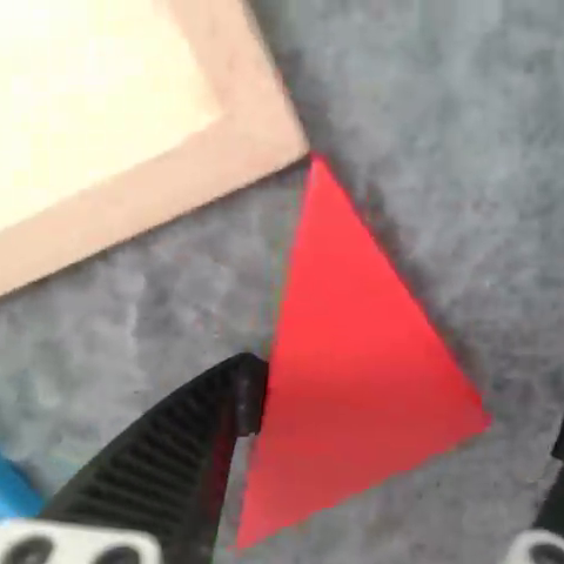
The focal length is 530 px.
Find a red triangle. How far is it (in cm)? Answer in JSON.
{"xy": [370, 396], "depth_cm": 10.9}
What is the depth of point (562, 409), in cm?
11.7
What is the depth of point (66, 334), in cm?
10.8
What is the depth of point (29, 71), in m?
0.084
